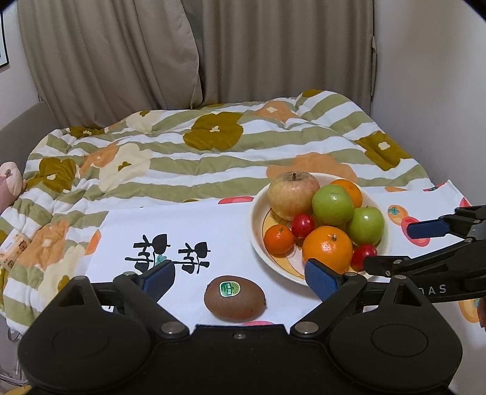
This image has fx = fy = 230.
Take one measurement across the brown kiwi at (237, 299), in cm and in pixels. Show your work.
True size ≈ 6.7 cm
Endpoints: (203, 296), (266, 302)
Apparent size = √((266 − 203)² + (302 − 296)²) = 63 px
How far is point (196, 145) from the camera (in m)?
0.865
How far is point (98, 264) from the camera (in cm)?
29.7
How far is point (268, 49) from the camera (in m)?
1.001
